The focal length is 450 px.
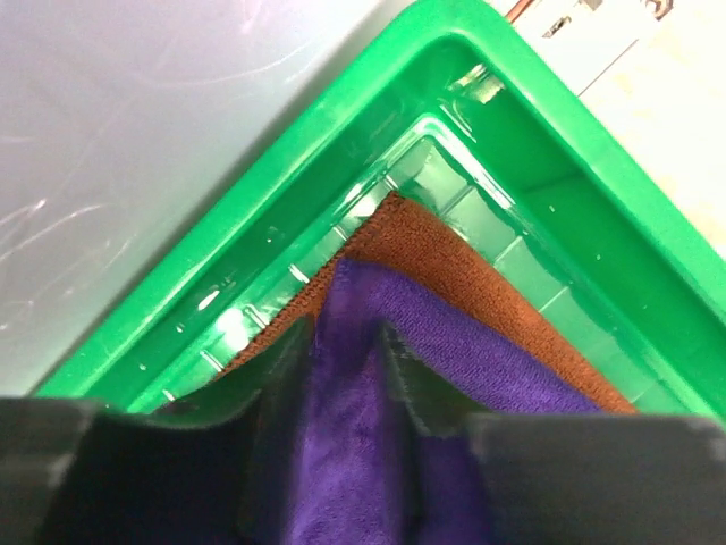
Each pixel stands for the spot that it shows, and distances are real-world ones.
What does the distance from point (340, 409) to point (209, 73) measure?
0.363ft

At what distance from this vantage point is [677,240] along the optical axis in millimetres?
114

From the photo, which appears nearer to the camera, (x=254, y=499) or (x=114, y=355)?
(x=254, y=499)

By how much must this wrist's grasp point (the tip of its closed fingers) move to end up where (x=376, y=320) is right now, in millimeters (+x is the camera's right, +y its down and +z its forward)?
(11, -3, -3)

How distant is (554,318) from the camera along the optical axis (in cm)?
17.5

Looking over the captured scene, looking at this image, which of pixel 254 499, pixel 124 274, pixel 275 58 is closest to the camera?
pixel 254 499

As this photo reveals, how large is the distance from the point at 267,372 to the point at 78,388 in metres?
0.072

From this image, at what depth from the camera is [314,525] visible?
0.154 metres

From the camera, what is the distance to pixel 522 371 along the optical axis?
5.75 inches

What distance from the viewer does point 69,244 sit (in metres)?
0.089

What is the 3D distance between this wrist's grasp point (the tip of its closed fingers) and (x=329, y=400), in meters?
0.026

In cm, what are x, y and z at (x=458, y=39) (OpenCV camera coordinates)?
(2.5, -6.0, 11.3)

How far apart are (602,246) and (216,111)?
0.403 feet

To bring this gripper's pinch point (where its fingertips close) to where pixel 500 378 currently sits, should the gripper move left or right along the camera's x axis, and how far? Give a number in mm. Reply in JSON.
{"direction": "right", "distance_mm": 51}

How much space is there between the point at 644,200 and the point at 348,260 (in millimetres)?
90

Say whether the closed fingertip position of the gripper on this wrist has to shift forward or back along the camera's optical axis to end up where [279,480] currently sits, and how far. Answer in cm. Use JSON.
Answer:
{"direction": "back", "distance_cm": 6.0}

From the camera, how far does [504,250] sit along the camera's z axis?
0.174 m

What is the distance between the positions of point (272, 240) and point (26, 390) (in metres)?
0.087

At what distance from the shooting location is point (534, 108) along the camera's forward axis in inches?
4.43

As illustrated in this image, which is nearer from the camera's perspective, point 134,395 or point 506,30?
point 506,30

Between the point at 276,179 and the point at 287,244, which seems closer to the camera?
the point at 276,179

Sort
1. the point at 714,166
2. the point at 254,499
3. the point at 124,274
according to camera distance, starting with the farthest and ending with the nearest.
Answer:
the point at 714,166 → the point at 124,274 → the point at 254,499

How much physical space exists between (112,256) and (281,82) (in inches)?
2.30

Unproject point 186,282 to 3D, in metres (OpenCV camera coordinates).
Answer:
(-0.049, 0.002, 0.124)

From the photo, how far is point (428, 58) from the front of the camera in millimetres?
123

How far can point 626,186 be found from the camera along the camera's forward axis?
113mm

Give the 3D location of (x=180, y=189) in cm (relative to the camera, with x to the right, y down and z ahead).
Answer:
(-4.5, -2.1, 10.9)
